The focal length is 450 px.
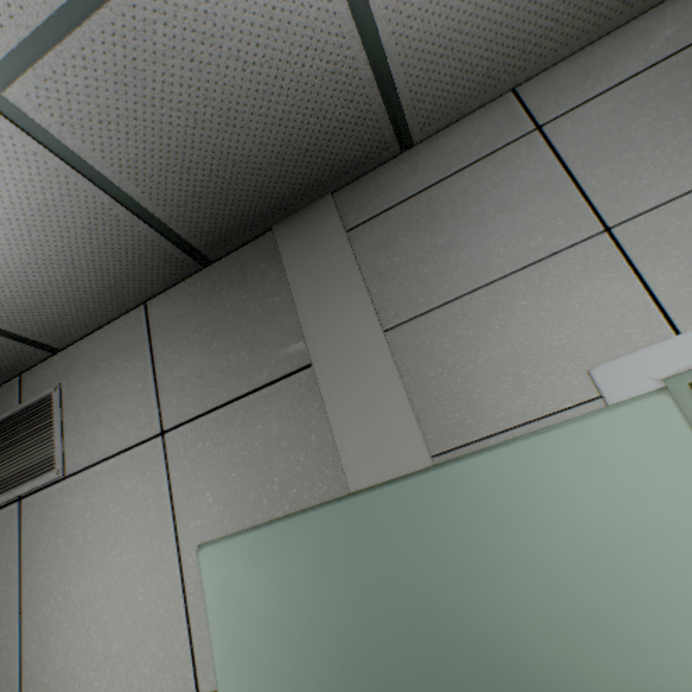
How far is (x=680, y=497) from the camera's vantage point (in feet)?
3.59

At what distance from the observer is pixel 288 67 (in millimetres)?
1452

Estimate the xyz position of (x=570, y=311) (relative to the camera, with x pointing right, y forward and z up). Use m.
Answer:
(0.70, 1.45, 0.10)

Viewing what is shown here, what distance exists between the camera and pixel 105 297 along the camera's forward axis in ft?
6.77

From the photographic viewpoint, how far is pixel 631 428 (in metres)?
1.18

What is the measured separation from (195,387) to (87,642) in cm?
113

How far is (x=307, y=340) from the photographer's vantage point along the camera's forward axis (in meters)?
1.75

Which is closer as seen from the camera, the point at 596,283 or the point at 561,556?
the point at 561,556

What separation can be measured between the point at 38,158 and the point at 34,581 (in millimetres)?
1790

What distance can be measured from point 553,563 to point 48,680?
2.04 meters

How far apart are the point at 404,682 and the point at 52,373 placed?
2220mm

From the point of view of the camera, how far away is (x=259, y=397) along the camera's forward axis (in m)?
1.77

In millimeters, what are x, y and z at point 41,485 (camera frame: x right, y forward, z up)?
(-1484, 2052, -681)

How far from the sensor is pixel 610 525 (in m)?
1.11

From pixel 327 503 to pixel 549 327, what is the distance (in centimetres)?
90

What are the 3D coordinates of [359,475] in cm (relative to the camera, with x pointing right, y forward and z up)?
(5, 149, -45)

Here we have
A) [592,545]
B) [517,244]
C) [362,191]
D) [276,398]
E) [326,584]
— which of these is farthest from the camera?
[362,191]

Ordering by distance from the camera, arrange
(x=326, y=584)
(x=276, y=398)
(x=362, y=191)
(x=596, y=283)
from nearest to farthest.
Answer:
(x=326, y=584) < (x=596, y=283) < (x=276, y=398) < (x=362, y=191)

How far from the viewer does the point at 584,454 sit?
1.19 metres

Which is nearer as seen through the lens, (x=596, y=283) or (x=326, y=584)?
(x=326, y=584)

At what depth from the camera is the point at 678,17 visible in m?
1.66

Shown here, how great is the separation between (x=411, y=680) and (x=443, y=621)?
17cm

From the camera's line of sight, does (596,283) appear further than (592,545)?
Yes
